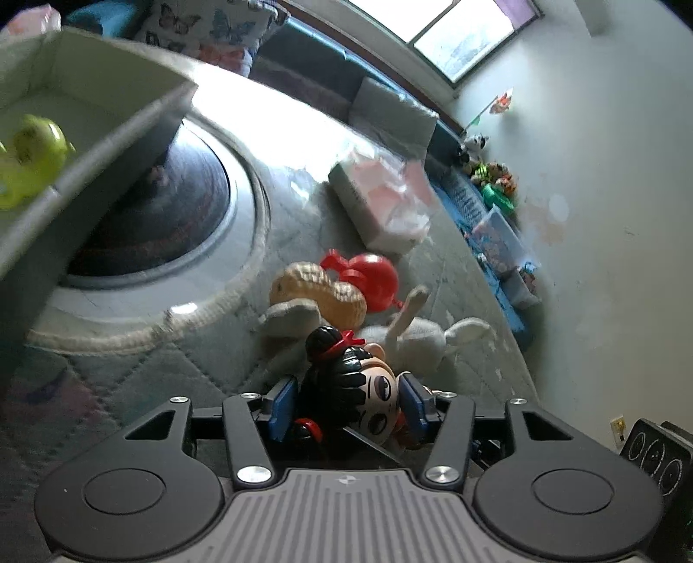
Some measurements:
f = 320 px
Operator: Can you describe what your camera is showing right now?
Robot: My gripper is at a black-haired doll figure on a covered table, near a peanut-shaped object, a red toy and a white plush, with a sofa and a window behind.
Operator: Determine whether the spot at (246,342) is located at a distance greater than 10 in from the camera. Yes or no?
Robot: No.
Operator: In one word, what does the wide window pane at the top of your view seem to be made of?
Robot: Glass
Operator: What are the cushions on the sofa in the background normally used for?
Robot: Resting or leaning on comfortably
